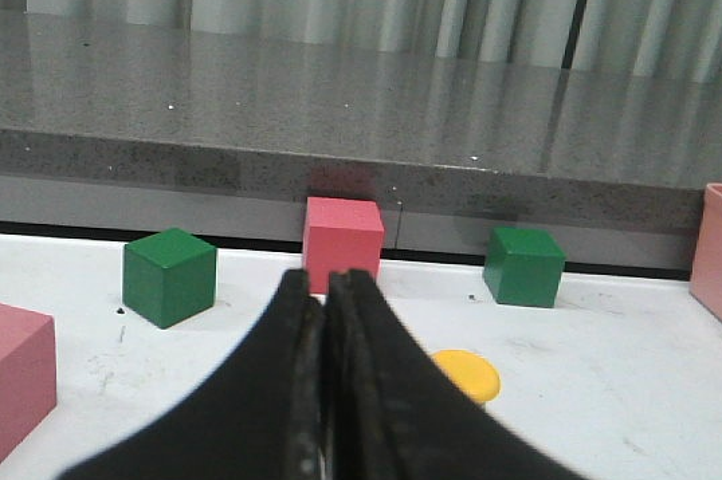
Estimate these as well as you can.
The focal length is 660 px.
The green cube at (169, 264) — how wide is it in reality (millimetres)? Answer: Approximately 64 millimetres.
